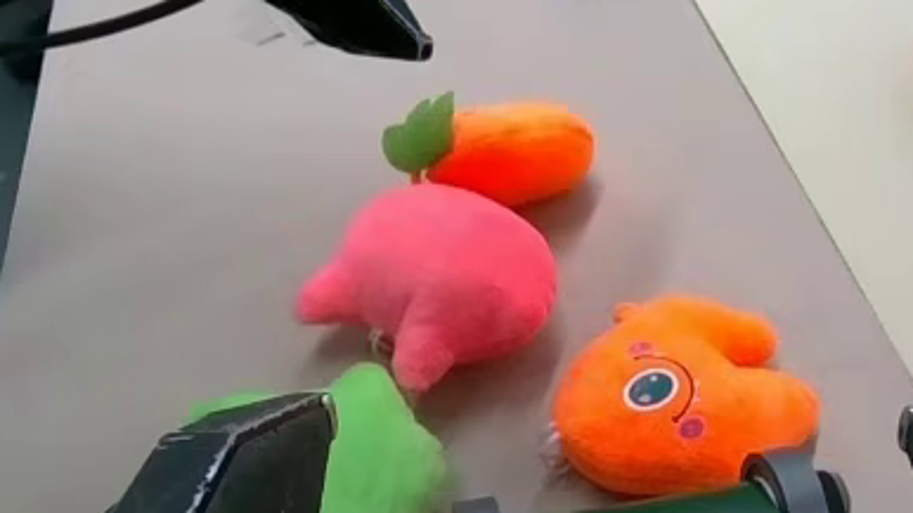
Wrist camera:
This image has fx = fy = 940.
A grasp on the pink plush located at [438, 270] requires a jaw opening of about 0.085 m.
The distance from the camera to the toy located at [512, 152] comes out to 0.411 m.
The toy located at [512, 152] and the orange plush located at [665, 403] are 0.147 m apart.
From the lens, the pink plush located at [438, 270] is about 0.356 m away.
